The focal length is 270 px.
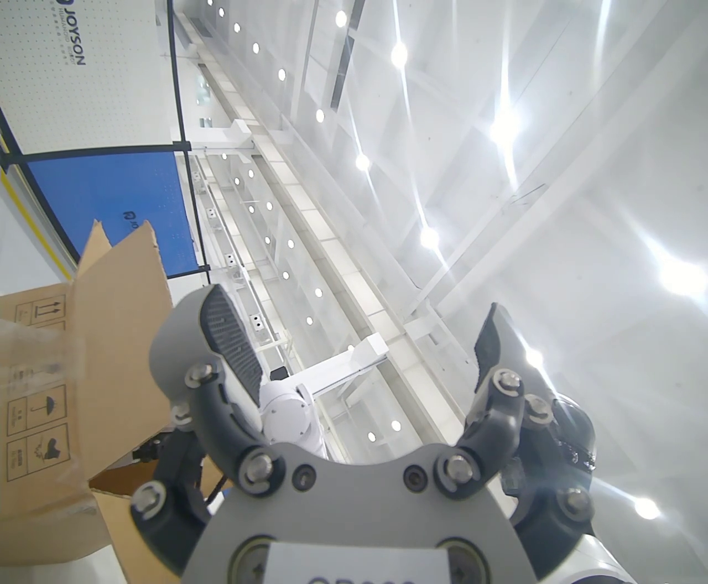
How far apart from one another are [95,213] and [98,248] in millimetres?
2516

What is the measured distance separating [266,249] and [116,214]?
5080mm

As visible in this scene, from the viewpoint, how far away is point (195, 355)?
0.080m

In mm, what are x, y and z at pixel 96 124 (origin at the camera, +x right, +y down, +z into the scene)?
(-1803, -1139, 1646)

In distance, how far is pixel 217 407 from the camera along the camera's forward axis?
0.071 m

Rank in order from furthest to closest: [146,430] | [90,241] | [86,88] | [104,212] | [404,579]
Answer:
[104,212], [86,88], [90,241], [146,430], [404,579]

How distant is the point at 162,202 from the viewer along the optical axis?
2183 millimetres

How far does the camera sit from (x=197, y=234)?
2.630m

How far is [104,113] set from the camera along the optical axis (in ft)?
5.327

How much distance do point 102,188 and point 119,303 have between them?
2559mm

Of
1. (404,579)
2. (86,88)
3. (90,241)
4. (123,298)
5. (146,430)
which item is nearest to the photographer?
(404,579)

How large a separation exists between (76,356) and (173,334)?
0.895 ft

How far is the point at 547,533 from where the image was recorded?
5.7 cm

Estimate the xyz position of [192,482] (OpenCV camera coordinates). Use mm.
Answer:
(-50, 57, 74)

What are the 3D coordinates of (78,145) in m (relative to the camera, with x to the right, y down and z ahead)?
(-1.971, -1.019, 1.676)

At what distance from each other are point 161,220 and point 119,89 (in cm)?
101.0

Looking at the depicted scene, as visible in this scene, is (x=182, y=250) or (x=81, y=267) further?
(x=182, y=250)

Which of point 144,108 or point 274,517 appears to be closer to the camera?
point 274,517

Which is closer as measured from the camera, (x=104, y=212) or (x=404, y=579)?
(x=404, y=579)

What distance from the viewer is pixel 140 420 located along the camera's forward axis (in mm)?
194

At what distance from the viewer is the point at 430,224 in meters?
3.824

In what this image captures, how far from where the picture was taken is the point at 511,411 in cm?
7.2

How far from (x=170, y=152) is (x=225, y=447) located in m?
2.597
